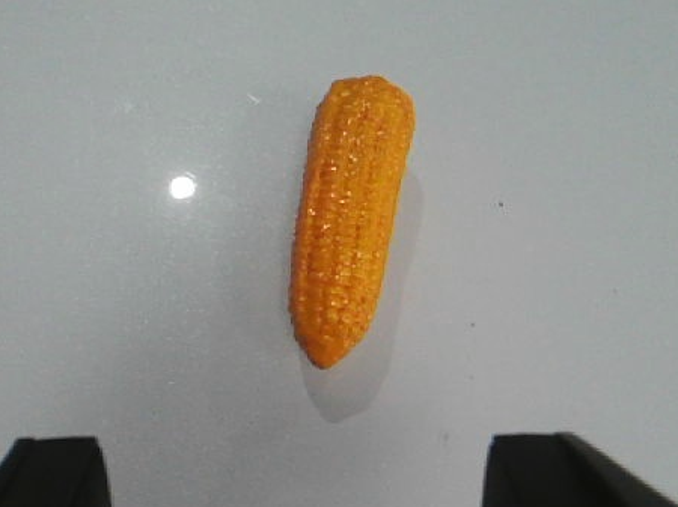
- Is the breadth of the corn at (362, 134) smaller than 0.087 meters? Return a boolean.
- True
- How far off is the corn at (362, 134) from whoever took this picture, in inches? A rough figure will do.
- 13 inches.
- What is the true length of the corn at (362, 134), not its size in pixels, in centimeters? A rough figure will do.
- 13 centimeters.
